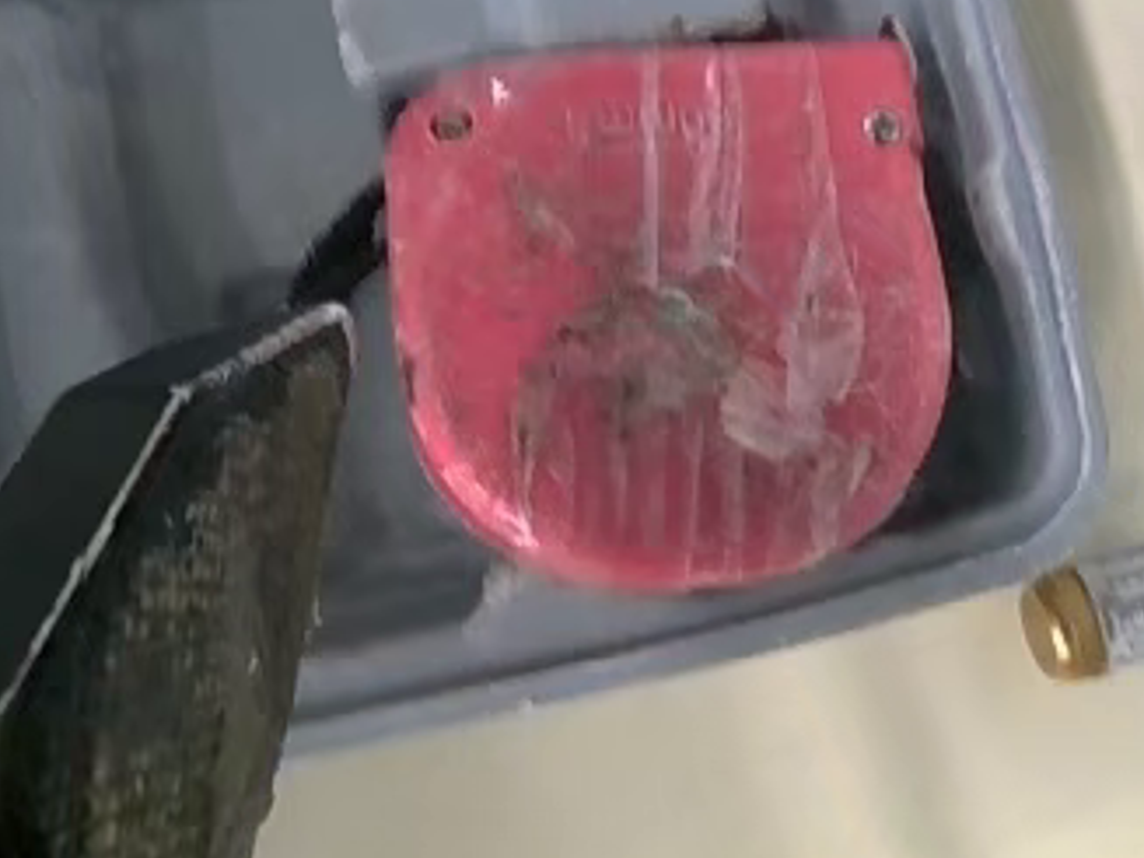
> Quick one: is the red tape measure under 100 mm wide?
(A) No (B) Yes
(B) Yes
